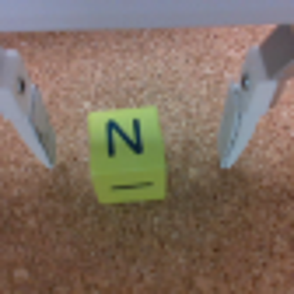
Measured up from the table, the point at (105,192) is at 16 mm.
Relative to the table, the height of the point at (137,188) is 16 mm.
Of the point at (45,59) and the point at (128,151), the point at (45,59) is lower.
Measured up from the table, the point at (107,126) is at 34 mm.
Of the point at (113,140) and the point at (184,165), the point at (113,140) is higher.
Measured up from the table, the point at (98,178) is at 30 mm.
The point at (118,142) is 34 mm above the table.
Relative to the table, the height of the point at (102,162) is 34 mm.
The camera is 178 mm above the table.
